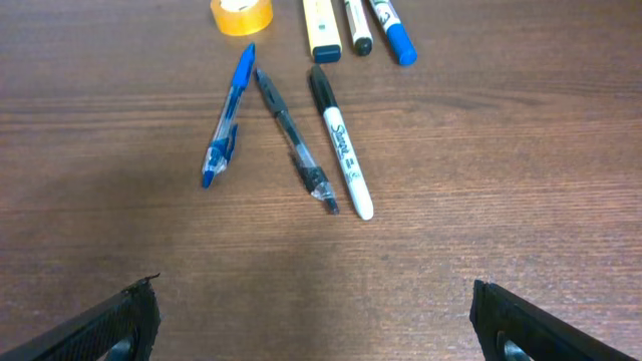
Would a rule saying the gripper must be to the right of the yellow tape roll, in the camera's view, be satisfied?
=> yes
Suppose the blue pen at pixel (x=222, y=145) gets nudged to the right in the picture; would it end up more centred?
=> yes
